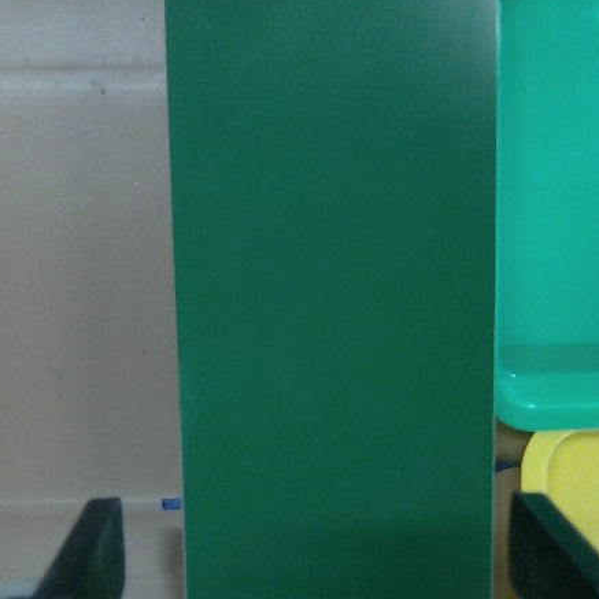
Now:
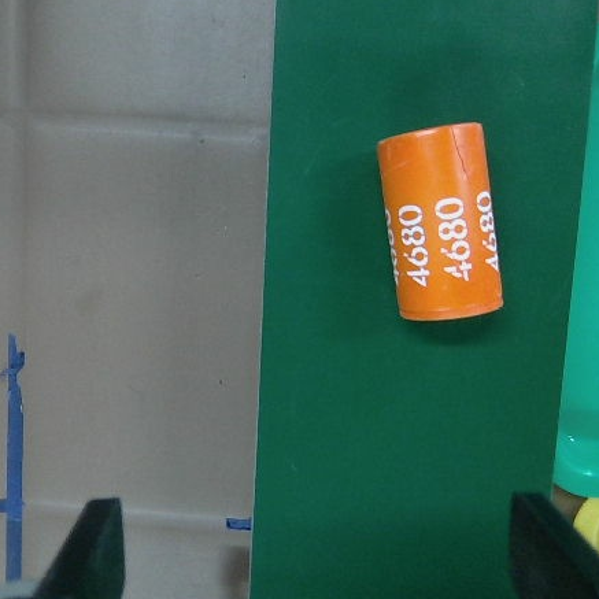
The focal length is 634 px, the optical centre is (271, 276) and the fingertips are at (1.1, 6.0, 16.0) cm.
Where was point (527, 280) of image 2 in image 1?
[449, 223]
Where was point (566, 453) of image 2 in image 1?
[508, 388]
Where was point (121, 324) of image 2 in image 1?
[29, 297]
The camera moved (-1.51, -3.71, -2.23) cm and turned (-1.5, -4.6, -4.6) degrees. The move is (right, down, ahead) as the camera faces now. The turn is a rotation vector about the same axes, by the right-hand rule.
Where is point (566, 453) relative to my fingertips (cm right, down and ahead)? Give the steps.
Same point in image 1: (508, 388)
Lens distortion: small
With the camera's turn undone = (508, 388) rotated by (1.5, 4.6, 4.6) degrees = (557, 396)
Parallax in y = 396 - 453 = -57 px
Pixels from centre = 396 - 276 = 120 px
Depth = (focal length × move down - pixels from centre × move ahead) / parallax = (634 × (-3.71) - 120 × (-2.23)) / (-57) = (-2352.14 - (-267.6)) / (-57) = -2084.54 / (-57) = 36.6 cm
Right of the camera = (x - centre x) × depth / focal length = (566 - 271) × 36.6 / 634 = 17.0 cm
Down from the camera = (y - centre y) × depth / focal length = (453 - 276) × 36.6 / 634 = 10.2 cm
Offset = (right, down, depth) - fingertips = (17.0, 10.2, 36.6) - (1.1, 6.0, 16.0) = (15.9, 4.2, 20.6) cm
If I closed now, would that point be between the fingertips? no
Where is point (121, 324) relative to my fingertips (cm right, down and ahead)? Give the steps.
Same point in image 1: (29, 297)
Lens distortion: small
With the camera's turn undone = (29, 297) rotated by (1.5, 4.6, 4.6) degrees = (85, 263)
Parallax in y = 263 - 324 = -61 px
Pixels from centre = 263 - 276 = -13 px
Depth = (focal length × move down - pixels from centre × move ahead) / parallax = (634 × (-3.71) - (-13) × (-2.23)) / (-61) = (-2352.14 - 28.99) / (-61) = -2381.13 / (-61) = 39.0 cm
Right of the camera = (x - centre x) × depth / focal length = (121 - 271) × 39.0 / 634 = -9.2 cm
Down from the camera = (y - centre y) × depth / focal length = (324 - 276) × 39.0 / 634 = 3.0 cm
Offset = (right, down, depth) - fingertips = (-9.2, 3.0, 39.0) - (1.1, 6.0, 16.0) = (-10.3, -3.0, 23.0) cm
If I closed now, would that point be between the fingertips? no
